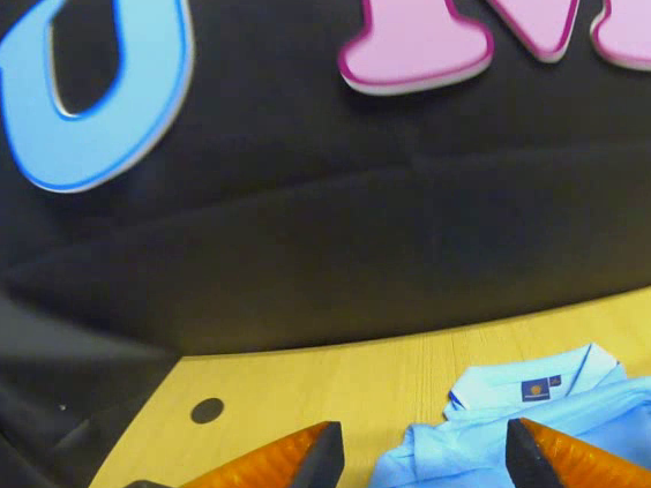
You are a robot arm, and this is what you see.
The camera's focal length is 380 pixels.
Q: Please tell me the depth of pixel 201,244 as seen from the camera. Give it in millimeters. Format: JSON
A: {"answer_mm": 383}
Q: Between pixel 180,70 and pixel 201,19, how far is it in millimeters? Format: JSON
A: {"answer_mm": 56}
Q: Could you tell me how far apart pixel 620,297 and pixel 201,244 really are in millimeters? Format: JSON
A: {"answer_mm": 504}
